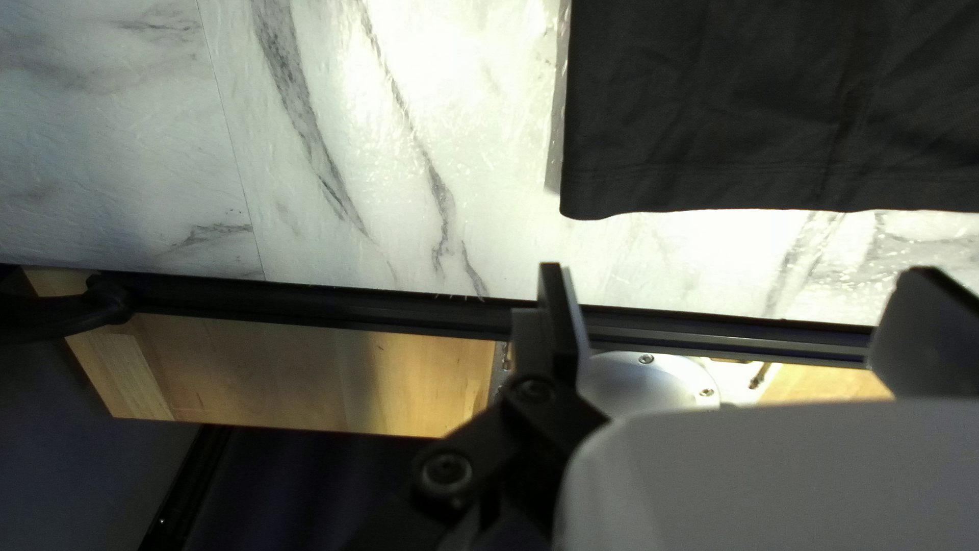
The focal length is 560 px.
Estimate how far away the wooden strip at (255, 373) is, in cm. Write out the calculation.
True size: about 28.4 cm
Edge pixels: (79, 361), (488, 391)
Size in pixels = sqrt((488 - 79)^2 + (391 - 361)^2) = 410 px
Depth = focal length * true size / size in pixels = 560 * 28.4 / 410 = 38.8 cm
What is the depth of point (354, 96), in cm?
24.8
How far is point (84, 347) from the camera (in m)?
0.377
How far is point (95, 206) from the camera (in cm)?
28.9
